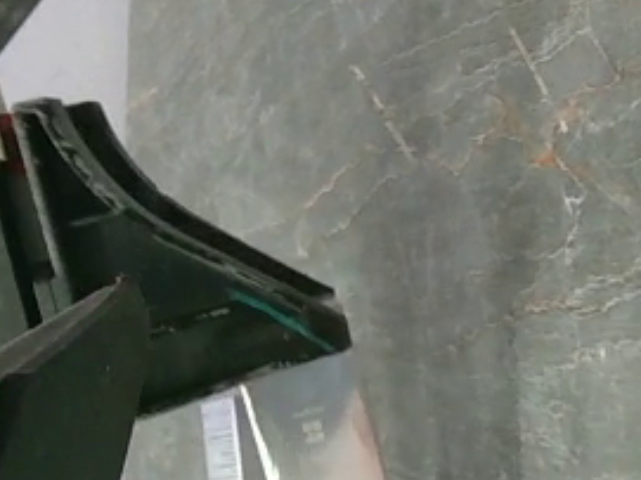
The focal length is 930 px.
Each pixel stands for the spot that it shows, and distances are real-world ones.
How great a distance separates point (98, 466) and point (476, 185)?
22.8cm

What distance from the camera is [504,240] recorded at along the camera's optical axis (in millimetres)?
324

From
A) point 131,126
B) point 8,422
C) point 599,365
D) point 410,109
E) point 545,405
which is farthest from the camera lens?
point 131,126

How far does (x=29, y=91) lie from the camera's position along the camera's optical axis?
2.457 feet

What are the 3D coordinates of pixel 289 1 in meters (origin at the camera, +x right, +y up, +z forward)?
(-0.015, 0.122, 0.470)

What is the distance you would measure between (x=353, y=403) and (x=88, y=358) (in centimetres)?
19.2

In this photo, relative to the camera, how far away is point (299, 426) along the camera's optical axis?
31.1cm

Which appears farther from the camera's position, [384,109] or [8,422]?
[384,109]

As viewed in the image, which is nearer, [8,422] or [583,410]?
[8,422]

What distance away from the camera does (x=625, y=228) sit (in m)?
0.273

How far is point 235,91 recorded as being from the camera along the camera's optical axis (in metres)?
0.534

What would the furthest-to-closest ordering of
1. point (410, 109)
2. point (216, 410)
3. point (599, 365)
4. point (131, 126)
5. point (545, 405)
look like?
point (131, 126) > point (216, 410) > point (410, 109) > point (545, 405) > point (599, 365)

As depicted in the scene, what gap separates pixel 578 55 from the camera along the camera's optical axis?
11.34 inches

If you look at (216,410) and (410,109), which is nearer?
(410,109)

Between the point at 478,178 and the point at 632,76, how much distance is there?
8.1 centimetres

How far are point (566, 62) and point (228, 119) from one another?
28.3 centimetres

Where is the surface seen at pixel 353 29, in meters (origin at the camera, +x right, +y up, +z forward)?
(0.015, 0.095, 0.414)

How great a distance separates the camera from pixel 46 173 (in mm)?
279

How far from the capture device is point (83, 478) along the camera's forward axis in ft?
0.420

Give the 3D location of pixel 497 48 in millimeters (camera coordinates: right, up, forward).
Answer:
(64, 69, 324)

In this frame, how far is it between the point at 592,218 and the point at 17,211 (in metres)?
0.176

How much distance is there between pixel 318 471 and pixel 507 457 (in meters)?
0.068

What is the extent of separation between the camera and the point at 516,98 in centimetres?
31.5
